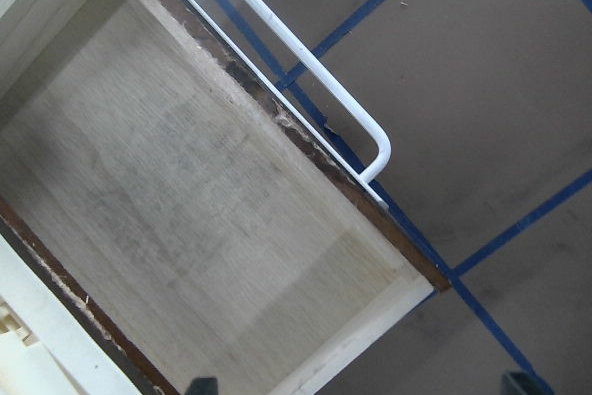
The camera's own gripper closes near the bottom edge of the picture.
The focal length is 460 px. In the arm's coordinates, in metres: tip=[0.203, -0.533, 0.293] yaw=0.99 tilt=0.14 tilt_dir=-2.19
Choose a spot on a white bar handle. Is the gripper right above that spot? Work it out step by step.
White bar handle: pixel (298, 49)
Spot straight below the gripper: (375, 271)
Offset right in the image ≈ -0.044 m
Offset up in the image ≈ 0.148 m
Image right, in the arm's axes = (cos(yaw), sin(yaw)) = (cos(0.99), sin(0.99)) = (0.549, 0.836)
Image up, in the arm's axes = (-sin(yaw), cos(yaw)) = (-0.836, 0.549)
Move = offset right * image right + offset up * image up = -0.044 * (0.549, 0.836) + 0.148 * (-0.836, 0.549) = (-0.148, 0.044) m
New position = tip + move = (0.203, -0.533) + (-0.148, 0.044) = (0.055, -0.489) m
Length of the move = sqrt((-0.148)^2 + 0.044^2) = 0.154 m
Lined up (within 0.02 m)? 0.154 >= 0.02, so no
